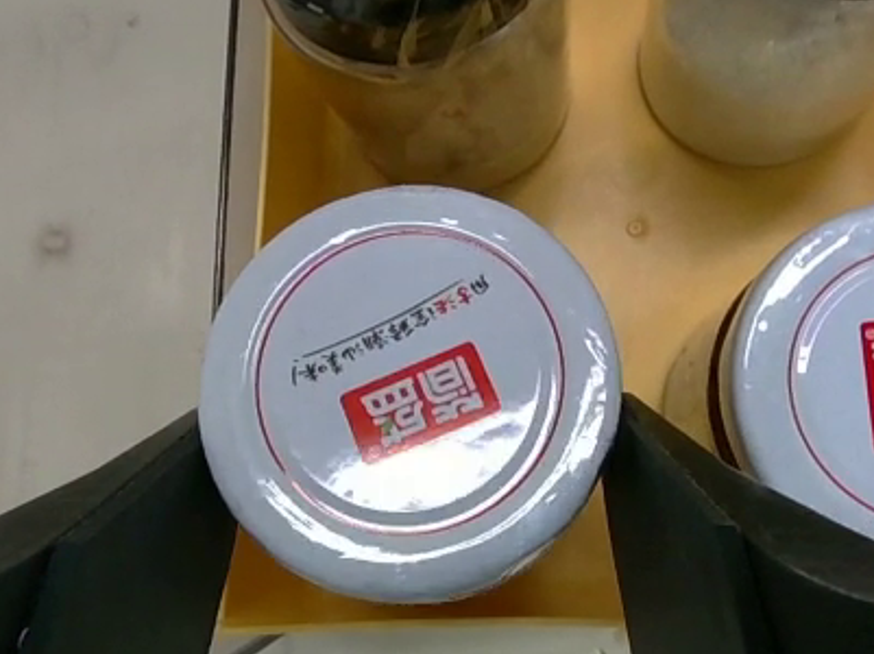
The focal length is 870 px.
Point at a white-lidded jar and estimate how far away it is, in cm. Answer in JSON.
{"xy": [413, 393], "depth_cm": 11.9}
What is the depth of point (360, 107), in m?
0.187
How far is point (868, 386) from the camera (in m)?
0.133
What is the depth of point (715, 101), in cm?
20.6
